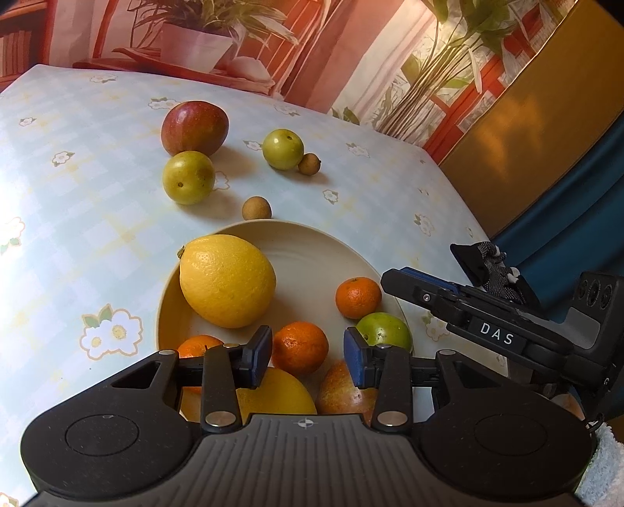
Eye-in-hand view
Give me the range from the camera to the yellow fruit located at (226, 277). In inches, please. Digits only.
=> 6
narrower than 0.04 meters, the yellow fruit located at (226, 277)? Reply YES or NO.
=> NO
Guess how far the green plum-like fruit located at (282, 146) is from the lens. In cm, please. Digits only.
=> 30
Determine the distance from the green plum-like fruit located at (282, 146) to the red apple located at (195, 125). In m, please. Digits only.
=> 0.10
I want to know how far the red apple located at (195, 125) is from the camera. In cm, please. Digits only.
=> 24
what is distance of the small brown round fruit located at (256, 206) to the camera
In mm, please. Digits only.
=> 247
